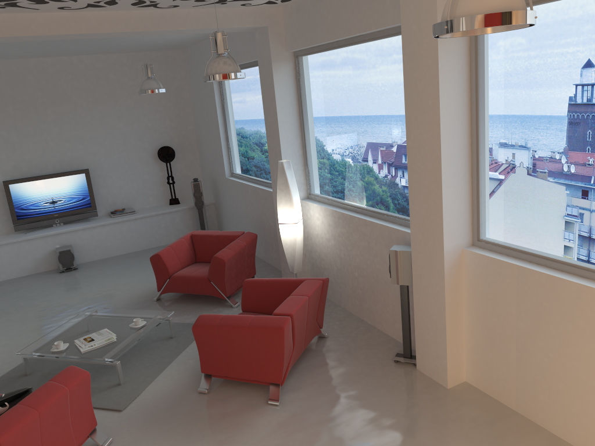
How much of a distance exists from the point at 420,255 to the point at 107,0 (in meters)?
3.59

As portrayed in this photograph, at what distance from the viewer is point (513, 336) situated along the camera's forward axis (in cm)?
384

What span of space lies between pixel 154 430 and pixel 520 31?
4.04m

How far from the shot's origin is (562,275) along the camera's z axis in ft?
11.2

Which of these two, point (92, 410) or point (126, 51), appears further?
point (126, 51)

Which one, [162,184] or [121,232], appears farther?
[162,184]

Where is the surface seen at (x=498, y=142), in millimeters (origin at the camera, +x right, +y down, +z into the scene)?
(1472, -588, 3766)

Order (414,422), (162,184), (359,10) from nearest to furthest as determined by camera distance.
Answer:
(414,422) → (359,10) → (162,184)

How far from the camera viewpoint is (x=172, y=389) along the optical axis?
4754mm

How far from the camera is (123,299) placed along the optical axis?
7.10 m

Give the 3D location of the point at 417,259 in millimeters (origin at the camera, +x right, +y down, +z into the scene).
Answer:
(1015, 312, 4360)

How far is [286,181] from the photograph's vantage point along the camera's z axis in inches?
234

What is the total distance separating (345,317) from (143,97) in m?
6.07

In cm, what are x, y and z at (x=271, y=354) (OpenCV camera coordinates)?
(-22, 111, 436)

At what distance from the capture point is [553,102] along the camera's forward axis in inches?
130

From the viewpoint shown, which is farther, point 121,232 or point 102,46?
point 121,232

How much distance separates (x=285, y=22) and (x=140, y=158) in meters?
4.83

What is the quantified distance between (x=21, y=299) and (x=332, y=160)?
5036mm

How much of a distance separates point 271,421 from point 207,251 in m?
3.38

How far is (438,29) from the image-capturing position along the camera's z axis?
197 cm

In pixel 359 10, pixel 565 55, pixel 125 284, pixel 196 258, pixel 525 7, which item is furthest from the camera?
pixel 125 284

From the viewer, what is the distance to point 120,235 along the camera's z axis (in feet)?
30.3

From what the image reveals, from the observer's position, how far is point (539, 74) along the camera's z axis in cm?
336
